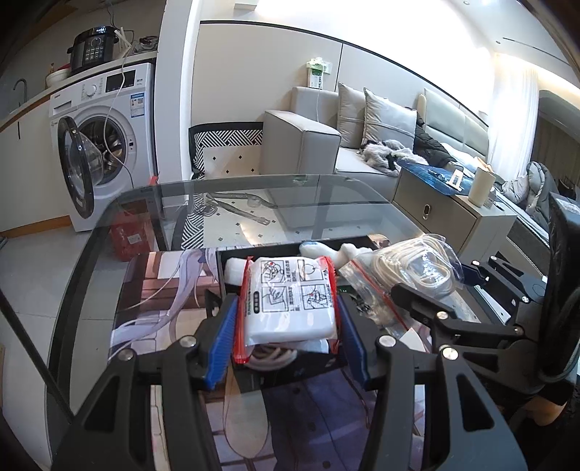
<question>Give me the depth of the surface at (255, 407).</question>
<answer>0.16 m</answer>
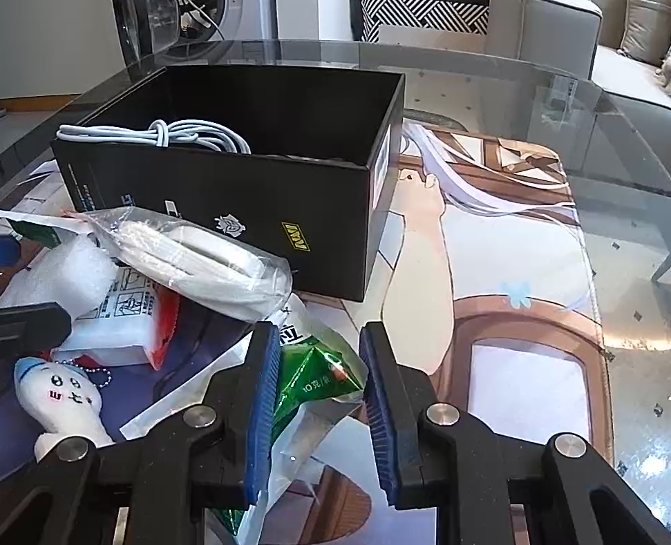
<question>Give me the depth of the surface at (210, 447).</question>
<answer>0.07 m</answer>
